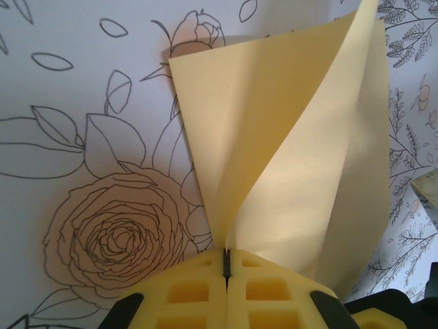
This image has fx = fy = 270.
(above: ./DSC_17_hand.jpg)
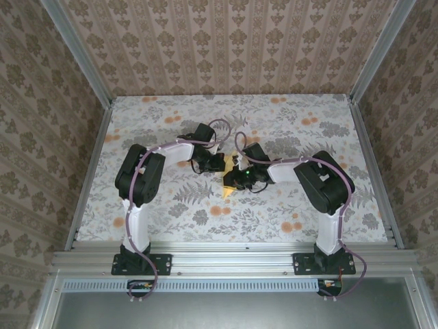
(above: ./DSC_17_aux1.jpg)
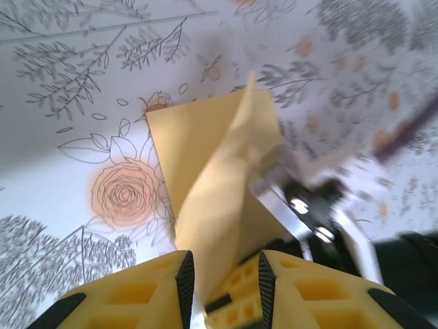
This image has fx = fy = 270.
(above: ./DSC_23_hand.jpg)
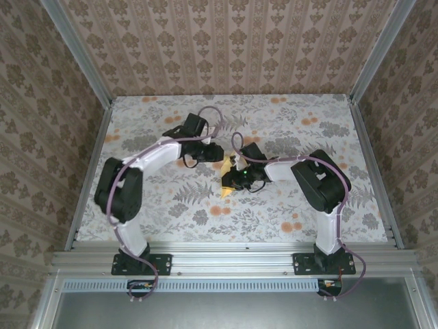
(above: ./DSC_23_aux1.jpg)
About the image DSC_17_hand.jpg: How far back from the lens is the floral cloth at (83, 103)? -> Approximately 63 millimetres.
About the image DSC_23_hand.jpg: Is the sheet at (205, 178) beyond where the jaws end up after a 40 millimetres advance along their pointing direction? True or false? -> True
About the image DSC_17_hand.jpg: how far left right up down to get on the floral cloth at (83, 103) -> 35 millimetres to the left and 58 millimetres up should do it.
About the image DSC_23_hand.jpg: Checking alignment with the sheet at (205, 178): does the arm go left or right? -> For the sheet at (205, 178), it's left.
